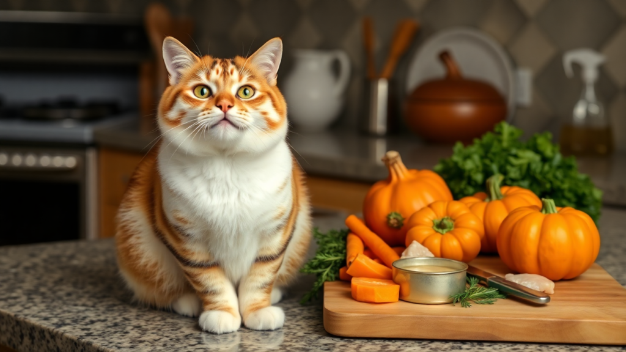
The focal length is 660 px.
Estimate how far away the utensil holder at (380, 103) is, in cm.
278.3
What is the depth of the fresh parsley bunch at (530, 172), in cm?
128.8
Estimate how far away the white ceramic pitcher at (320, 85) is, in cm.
282.0
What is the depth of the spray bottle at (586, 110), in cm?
227.1
